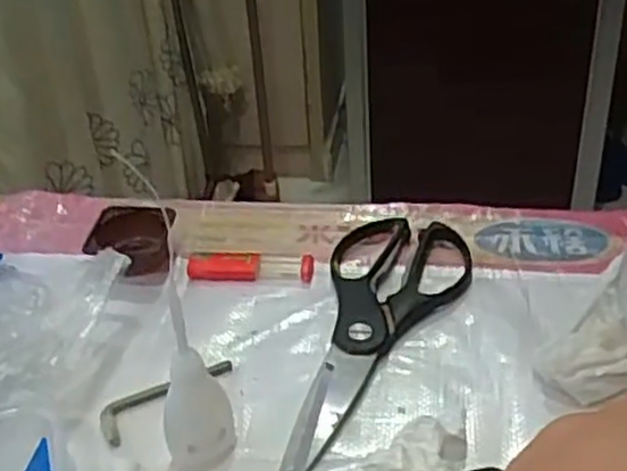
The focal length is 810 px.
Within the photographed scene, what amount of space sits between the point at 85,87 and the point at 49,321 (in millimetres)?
982

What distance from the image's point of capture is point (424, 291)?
0.502m

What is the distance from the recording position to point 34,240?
58.8 centimetres

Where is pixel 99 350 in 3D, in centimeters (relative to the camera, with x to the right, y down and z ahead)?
(-12.9, 6.9, 48.2)

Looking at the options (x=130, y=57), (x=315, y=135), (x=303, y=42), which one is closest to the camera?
(x=130, y=57)

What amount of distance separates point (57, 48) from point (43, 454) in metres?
0.956

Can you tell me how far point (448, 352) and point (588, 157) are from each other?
189.8cm

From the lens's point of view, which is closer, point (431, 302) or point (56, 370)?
point (56, 370)

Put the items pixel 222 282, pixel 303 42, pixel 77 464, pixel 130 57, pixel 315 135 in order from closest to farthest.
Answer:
pixel 77 464, pixel 222 282, pixel 130 57, pixel 303 42, pixel 315 135

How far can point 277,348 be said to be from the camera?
1.545 feet

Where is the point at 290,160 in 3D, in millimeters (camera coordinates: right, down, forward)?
(-66, -211, 2293)

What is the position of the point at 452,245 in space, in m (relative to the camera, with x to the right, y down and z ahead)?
(0.093, 0.006, 0.545)

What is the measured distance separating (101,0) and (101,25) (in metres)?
0.042

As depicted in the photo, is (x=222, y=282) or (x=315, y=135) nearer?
(x=222, y=282)

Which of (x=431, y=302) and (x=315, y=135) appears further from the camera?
(x=315, y=135)

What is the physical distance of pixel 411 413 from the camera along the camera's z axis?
0.428 m

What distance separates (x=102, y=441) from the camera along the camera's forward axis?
1.366ft

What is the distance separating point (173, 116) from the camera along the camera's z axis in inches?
67.41

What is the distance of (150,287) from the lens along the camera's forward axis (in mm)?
528

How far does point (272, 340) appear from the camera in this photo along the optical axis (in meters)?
0.474

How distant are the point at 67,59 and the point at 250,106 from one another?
32.03 inches

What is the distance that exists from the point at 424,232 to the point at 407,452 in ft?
0.648

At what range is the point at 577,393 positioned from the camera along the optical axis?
422mm
